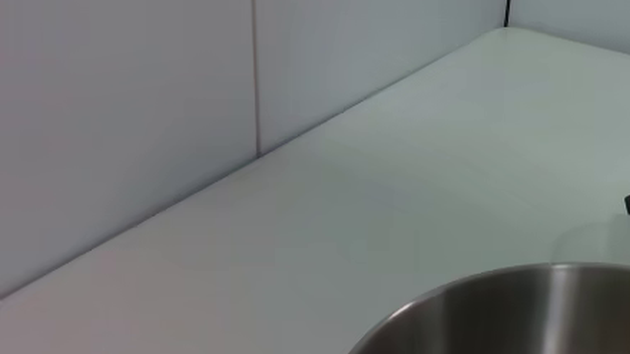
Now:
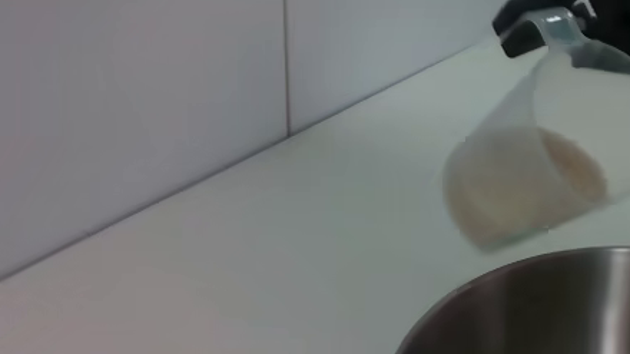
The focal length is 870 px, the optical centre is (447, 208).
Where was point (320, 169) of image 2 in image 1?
[292, 194]
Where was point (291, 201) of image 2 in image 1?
[262, 231]
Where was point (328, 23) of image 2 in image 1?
[301, 36]
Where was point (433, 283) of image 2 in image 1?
hidden
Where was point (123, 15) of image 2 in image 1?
[78, 37]
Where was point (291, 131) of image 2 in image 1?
[261, 150]
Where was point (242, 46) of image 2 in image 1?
[209, 65]
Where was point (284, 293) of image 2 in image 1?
[255, 339]
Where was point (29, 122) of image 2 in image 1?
out of view
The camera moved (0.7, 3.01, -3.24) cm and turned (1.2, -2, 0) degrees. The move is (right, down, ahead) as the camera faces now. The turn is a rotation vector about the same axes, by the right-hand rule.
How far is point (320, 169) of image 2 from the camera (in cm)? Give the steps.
Same point in image 1: (292, 194)
Lens distortion: small
Without the rotation = (292, 194) rotated by (-1.2, 2, 0) degrees = (323, 212)
Disparity in y = 212 - 169 = 43 px
Pixels from centre = 212 - 208 = 4 px
Depth = (focal length * move down - pixels from centre * move ahead) / disparity = (870 * 3.01 - 4 * (-3.24)) / 43 = (2618.7 - (-12.96)) / 43 = 2631.66 / 43 = 61.2 cm
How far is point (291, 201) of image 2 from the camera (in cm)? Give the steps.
Same point in image 1: (262, 231)
Lens distortion: small
Without the rotation = (262, 231) rotated by (-1.2, 2, 0) degrees = (293, 249)
Disparity in y = 249 - 201 = 48 px
Pixels from centre = 249 - 208 = 41 px
Depth = (focal length * move down - pixels from centre * move ahead) / disparity = (870 * 3.01 - 41 * (-3.24)) / 48 = (2618.7 - (-132.84)) / 48 = 2751.54 / 48 = 57.3 cm
